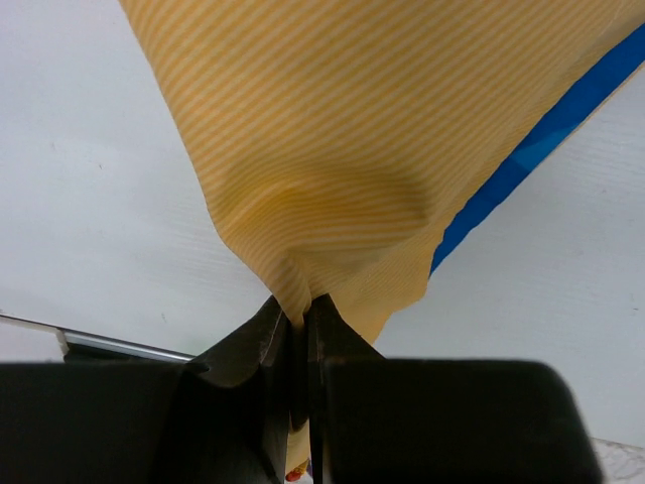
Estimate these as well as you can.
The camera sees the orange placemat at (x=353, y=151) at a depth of 13 cm.
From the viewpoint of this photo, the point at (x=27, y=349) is 30 cm away.
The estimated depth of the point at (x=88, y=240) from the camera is 23 cm.
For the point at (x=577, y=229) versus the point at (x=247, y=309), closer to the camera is the point at (x=577, y=229).
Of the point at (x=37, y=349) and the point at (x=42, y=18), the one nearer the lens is the point at (x=42, y=18).
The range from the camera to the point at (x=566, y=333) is 23 cm.
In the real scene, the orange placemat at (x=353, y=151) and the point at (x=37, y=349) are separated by 30 cm, point to point.
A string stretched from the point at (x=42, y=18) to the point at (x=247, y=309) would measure 17 cm.
